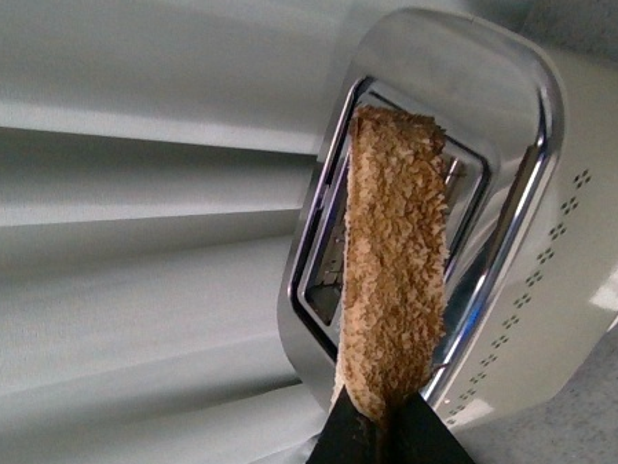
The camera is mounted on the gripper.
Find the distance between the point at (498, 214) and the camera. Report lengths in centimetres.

24.3 cm or so.

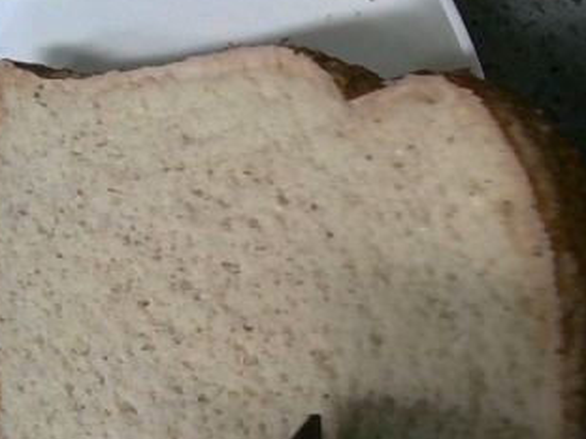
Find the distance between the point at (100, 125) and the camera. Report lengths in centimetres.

13.5 cm or so.

